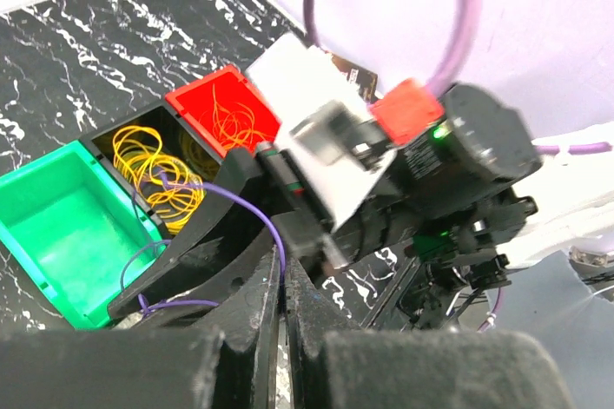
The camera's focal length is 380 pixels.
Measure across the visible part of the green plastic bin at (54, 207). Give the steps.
True size ~ 12.0 cm
Opposite edges: (25, 268), (121, 189)
Size in the image = sqrt((121 - 25)**2 + (268 - 189)**2) = 124 px
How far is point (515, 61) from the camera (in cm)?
59.2
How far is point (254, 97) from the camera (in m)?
0.542
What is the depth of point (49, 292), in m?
0.352
